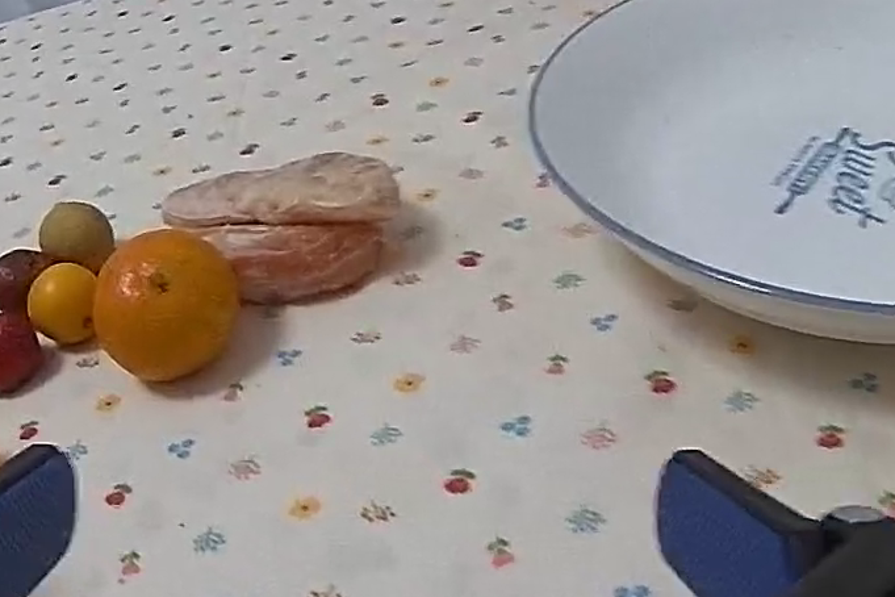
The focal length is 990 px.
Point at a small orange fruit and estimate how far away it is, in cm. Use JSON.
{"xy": [163, 293], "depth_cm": 25.7}
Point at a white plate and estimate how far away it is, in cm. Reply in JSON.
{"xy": [878, 151], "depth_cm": 27.9}
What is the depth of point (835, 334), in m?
0.206
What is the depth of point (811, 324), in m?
0.203
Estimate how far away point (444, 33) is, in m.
0.432
